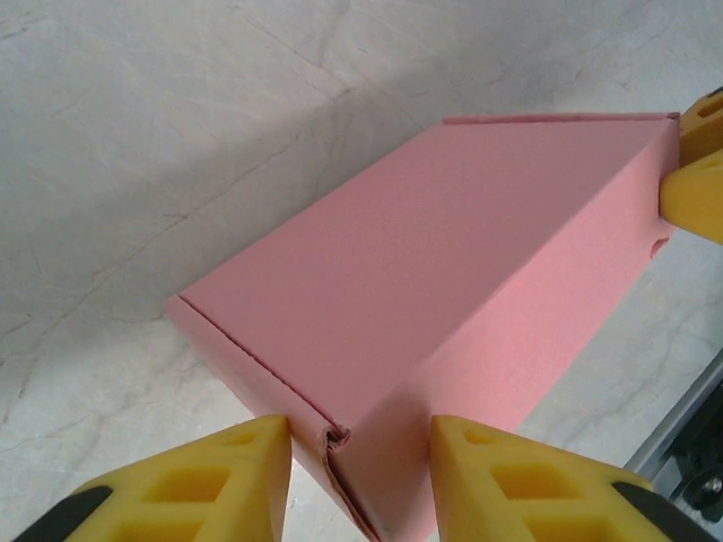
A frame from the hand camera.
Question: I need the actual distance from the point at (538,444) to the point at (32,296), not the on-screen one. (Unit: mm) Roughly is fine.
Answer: 160 mm

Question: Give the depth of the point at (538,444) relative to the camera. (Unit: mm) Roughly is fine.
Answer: 75 mm

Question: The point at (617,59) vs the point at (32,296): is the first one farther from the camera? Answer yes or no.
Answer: Yes

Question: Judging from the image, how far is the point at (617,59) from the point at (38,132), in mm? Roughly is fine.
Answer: 347 mm

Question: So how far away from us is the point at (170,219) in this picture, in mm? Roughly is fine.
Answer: 169 mm

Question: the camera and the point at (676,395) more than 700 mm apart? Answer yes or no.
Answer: No

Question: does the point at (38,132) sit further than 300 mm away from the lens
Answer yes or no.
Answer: No

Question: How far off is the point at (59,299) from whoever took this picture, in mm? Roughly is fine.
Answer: 152 mm

